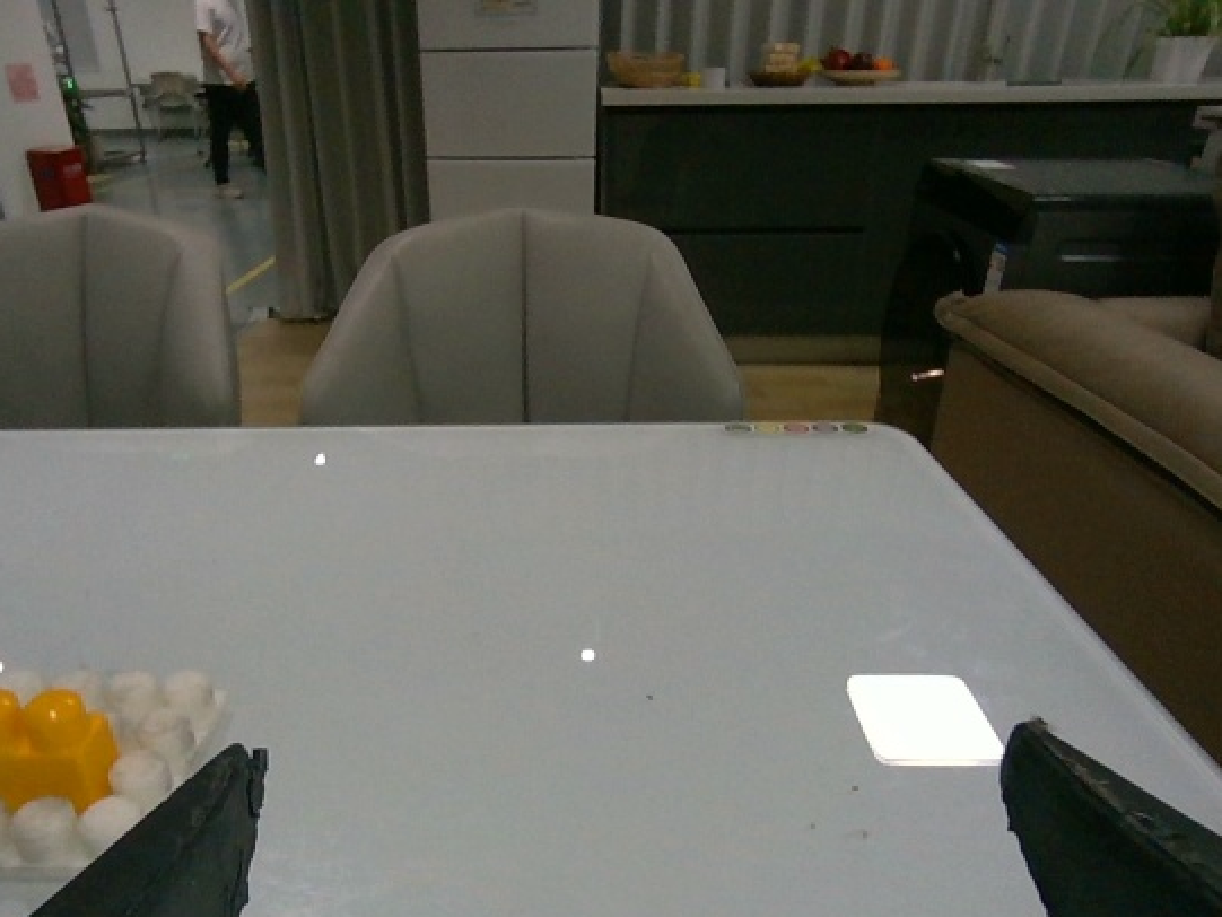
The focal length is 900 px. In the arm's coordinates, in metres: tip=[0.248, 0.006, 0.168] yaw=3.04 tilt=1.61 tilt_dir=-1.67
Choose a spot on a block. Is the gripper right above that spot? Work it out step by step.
Block: pixel (35, 753)
Going straight down, the gripper lands: below the picture
Offset right in the picture ≈ -0.241 m
Offset up in the picture ≈ 0.244 m
Picture right, in the arm's axes = (cos(yaw), sin(yaw)) = (cos(3.04), sin(3.04)) = (-0.995, 0.101)
Picture up, in the arm's axes = (-sin(yaw), cos(yaw)) = (-0.101, -0.995)
Move = offset right × picture right + offset up × picture up = -0.241 × (-0.995, 0.101) + 0.244 × (-0.101, -0.995) = (0.215, -0.267) m
Goal = tip + move = (0.248, 0.006) + (0.215, -0.267) = (0.463, -0.261) m
Length of the move = √(0.215² + (-0.267)²) = 0.343 m
Lined up (within 0.02 m)? 0.343 ≥ 0.02, so no
